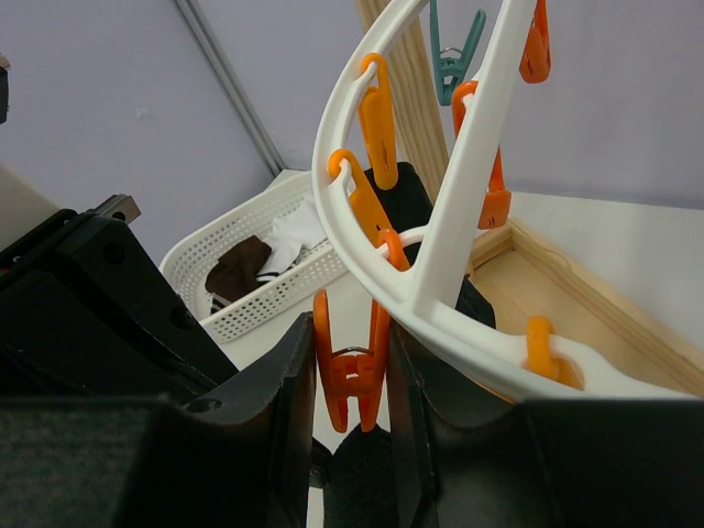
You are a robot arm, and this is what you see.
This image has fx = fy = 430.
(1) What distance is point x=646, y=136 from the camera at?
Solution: approximately 0.547 meters
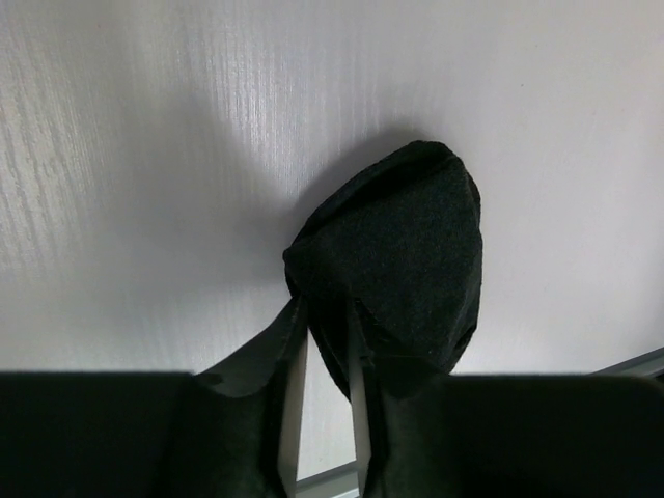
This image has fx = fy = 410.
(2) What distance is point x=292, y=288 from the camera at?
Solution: approximately 0.150 meters
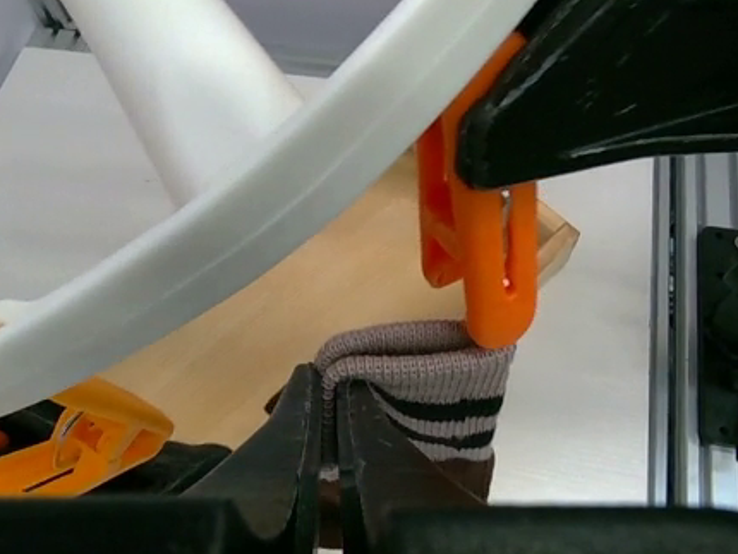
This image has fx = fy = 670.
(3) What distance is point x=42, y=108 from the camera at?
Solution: approximately 0.722 meters
